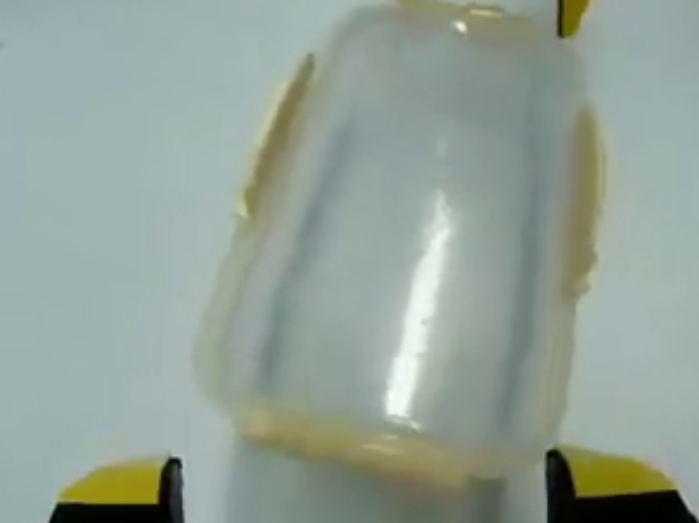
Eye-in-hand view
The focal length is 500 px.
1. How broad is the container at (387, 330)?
17.2 cm.
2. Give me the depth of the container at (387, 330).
21.2 cm.
